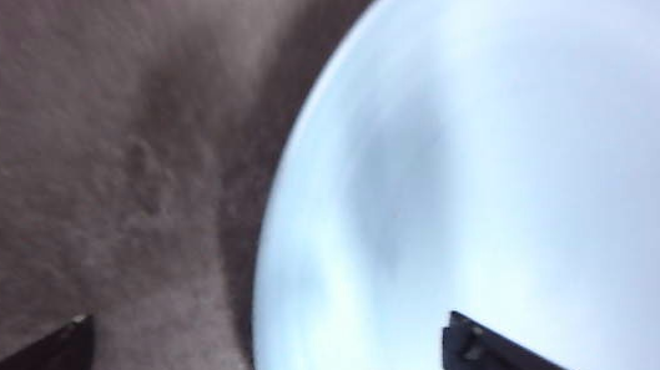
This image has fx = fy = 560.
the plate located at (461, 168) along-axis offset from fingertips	4.7 centimetres
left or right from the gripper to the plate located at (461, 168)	right
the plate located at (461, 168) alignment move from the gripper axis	right by 5.6 centimetres; up by 2.7 centimetres
